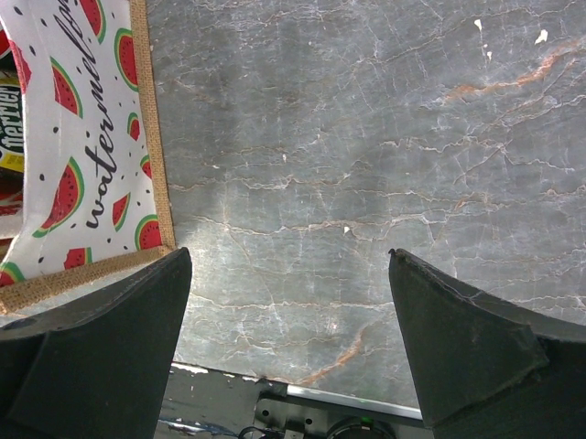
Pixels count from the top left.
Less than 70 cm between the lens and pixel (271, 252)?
yes

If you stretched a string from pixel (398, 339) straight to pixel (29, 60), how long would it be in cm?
31.5 cm

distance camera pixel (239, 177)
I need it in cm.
30.4 cm

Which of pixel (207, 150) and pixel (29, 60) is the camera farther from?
pixel (207, 150)

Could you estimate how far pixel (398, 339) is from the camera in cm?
31.2 cm

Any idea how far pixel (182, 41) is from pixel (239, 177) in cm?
12.0 cm

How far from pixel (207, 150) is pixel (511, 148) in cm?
24.6 cm

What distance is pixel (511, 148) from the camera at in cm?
27.8 cm

